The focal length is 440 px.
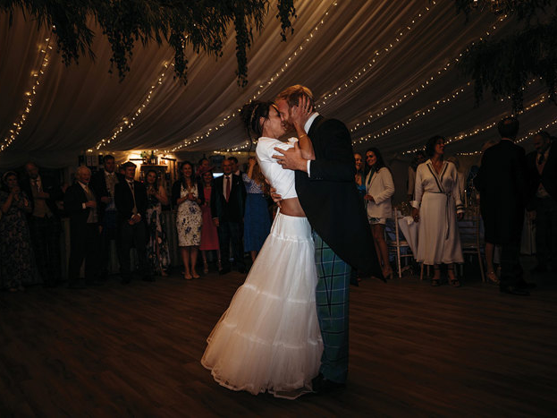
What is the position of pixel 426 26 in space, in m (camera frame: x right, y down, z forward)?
(1.95, -2.40, 5.79)

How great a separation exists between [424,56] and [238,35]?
449cm

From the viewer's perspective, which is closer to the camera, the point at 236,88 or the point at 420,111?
the point at 236,88

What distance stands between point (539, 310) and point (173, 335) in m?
2.87

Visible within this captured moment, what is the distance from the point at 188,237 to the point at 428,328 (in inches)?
148

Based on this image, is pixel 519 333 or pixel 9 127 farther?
pixel 9 127

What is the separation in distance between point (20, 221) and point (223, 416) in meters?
4.84

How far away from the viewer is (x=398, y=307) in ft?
12.5

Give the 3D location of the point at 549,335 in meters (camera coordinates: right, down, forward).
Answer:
(1.75, 0.82, 2.85)

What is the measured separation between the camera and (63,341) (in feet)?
10.4

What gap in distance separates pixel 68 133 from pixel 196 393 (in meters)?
7.93

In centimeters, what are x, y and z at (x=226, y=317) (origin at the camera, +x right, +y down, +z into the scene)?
(-26, 55, 224)

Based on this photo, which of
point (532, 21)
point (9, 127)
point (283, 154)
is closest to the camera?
point (283, 154)

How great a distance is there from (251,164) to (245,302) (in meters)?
1.31

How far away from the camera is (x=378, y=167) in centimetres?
539

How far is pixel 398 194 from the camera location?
1407 centimetres

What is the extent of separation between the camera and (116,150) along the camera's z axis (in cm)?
1115

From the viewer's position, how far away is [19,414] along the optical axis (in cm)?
200

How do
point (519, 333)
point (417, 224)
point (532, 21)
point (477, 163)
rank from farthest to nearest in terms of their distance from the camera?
point (477, 163) → point (532, 21) → point (417, 224) → point (519, 333)

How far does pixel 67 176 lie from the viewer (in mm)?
10948

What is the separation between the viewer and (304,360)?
2.06 meters

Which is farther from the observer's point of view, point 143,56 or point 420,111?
point 420,111

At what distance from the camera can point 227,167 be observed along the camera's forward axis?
247 inches
